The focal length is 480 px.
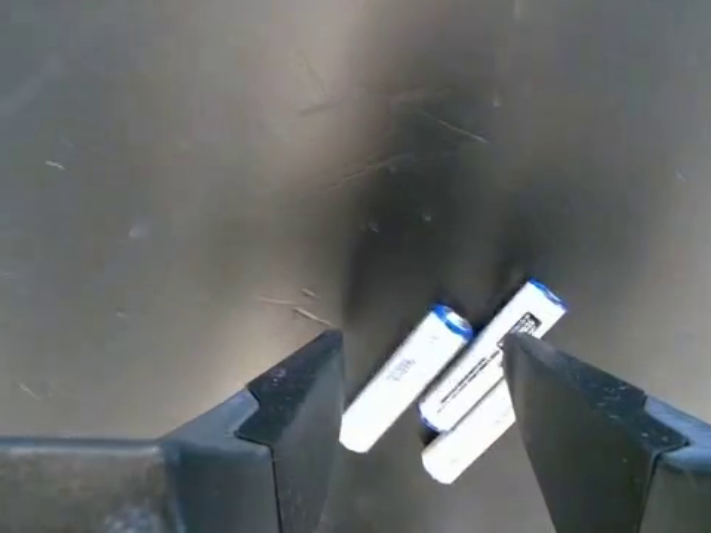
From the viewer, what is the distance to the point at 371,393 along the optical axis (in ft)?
0.39

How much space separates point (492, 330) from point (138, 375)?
94 millimetres

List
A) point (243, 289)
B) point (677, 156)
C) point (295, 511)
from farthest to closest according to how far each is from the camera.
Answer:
point (243, 289)
point (677, 156)
point (295, 511)

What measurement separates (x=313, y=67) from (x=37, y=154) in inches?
2.68

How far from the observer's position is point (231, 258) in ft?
0.38

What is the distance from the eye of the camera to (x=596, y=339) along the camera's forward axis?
0.11 metres

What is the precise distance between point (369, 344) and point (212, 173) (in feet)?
0.18

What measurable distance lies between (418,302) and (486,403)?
29 millimetres

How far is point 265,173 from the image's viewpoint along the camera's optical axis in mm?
109

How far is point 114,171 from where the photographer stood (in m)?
0.11

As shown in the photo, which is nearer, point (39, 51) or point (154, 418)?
point (39, 51)

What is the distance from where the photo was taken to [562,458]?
78mm

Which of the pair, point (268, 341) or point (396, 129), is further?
point (268, 341)

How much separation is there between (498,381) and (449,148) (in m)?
0.06

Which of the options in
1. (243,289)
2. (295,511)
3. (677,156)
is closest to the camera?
(295,511)

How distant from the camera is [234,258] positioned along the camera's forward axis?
0.12 meters

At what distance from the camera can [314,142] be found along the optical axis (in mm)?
105

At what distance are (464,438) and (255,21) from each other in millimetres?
105

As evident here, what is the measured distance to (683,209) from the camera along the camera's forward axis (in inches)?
3.99

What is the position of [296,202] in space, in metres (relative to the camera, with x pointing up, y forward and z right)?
(0.015, 0.110, -0.013)

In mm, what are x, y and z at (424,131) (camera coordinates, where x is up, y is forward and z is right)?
(29, 102, 15)

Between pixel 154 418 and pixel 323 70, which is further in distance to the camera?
pixel 154 418

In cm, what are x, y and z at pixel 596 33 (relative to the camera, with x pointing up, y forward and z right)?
(4.6, 9.2, 4.7)
